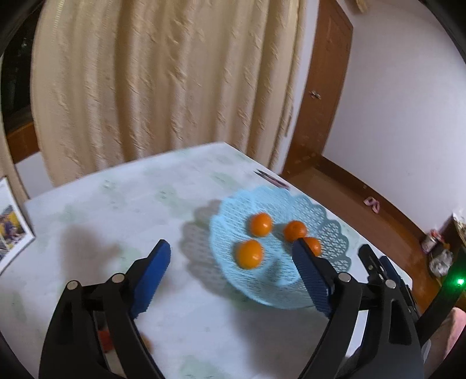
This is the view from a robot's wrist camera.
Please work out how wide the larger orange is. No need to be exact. Roughly 40 mm.
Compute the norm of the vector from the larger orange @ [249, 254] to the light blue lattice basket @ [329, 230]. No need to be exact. My estimate is 151 mm.
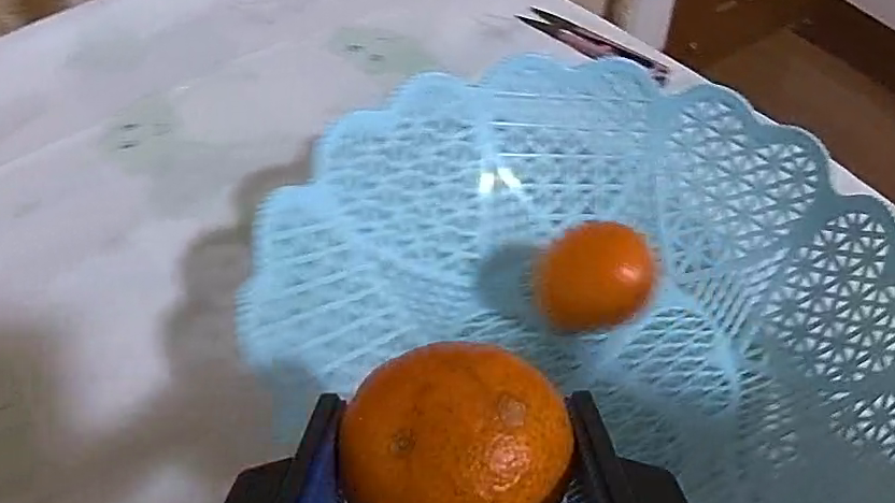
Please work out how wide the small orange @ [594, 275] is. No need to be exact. Roughly 39 mm.
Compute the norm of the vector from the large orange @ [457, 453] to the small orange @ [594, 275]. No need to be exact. My estimate is 110 mm.
